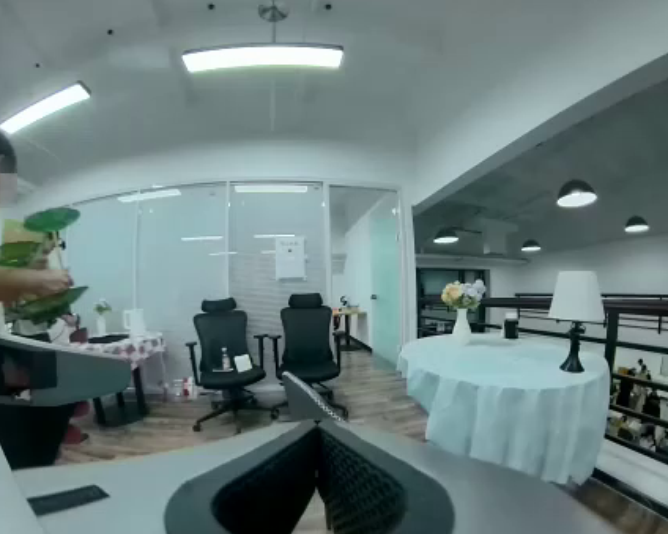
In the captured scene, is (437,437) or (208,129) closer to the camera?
(437,437)

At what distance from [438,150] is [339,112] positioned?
1.39 meters

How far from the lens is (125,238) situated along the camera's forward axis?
217.5 centimetres

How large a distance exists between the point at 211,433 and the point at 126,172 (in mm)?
3075

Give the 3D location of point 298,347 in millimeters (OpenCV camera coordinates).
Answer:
(-337, 764, 2160)

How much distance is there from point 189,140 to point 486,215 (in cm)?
619.2

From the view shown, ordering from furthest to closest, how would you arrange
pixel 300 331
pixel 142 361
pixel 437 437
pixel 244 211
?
pixel 244 211 > pixel 300 331 > pixel 142 361 > pixel 437 437

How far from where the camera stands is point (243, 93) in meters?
2.72

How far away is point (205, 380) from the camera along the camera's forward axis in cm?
150.9

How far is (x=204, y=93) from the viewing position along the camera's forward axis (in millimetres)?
2592

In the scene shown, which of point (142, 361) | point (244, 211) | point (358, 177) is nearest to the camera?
point (142, 361)

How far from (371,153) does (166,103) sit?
278.7cm

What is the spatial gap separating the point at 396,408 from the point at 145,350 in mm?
2245

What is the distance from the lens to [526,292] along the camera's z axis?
516.0cm

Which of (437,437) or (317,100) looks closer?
(437,437)

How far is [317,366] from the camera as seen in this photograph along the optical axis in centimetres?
193.7

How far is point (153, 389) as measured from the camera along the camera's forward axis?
189.7 cm

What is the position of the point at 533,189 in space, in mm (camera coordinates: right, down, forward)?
(4062, -1700, 4103)

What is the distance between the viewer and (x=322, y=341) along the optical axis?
87.11 inches

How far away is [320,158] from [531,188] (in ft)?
14.21

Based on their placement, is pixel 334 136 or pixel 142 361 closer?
pixel 142 361

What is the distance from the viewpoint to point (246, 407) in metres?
1.74

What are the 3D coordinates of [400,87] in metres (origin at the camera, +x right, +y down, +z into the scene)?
(0.892, -2.400, 2.813)
